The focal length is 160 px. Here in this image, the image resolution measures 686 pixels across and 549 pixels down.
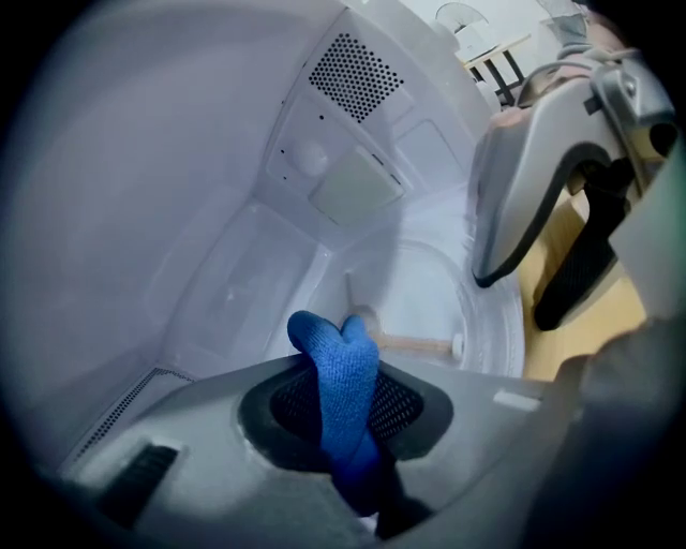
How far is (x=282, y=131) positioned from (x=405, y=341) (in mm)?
219

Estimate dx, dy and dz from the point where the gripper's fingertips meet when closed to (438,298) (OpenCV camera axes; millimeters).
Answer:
(61, -34, -5)

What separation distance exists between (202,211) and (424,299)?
0.247 meters

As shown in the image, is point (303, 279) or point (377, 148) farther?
point (303, 279)

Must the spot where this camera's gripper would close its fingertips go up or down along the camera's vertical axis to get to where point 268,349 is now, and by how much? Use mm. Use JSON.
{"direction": "down", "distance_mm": 68}

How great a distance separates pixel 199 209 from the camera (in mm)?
143

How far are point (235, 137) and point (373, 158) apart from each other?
0.444 feet

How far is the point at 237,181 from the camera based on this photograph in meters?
0.171

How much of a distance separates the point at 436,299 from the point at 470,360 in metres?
0.048

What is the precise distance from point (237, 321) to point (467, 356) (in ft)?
0.864

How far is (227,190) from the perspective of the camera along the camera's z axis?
16.7 cm

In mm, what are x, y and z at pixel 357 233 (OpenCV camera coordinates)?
(21, -56, 230)

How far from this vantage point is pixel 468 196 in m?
0.116

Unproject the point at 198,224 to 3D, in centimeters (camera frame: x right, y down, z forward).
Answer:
(-17.3, -5.7, 15.3)

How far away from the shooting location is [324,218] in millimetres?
227

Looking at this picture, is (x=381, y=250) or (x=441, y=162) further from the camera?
(x=381, y=250)

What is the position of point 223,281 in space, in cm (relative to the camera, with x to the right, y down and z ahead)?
(-17.1, 1.4, 20.2)

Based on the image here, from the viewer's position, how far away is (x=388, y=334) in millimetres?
120

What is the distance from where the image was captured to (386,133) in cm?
10.6

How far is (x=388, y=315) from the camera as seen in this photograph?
0.131 metres

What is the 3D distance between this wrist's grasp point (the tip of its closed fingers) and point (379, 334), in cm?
2.8

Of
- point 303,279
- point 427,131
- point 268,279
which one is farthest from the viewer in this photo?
point 303,279

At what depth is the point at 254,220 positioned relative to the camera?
0.765 ft

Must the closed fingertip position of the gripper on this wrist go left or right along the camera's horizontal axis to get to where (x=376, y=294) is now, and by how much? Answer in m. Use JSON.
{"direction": "right", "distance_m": 0.026}

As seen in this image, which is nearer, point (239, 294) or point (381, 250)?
point (381, 250)

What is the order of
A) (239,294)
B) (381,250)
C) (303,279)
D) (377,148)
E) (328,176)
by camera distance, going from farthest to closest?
1. (303,279)
2. (239,294)
3. (381,250)
4. (328,176)
5. (377,148)

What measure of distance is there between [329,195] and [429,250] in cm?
13.0
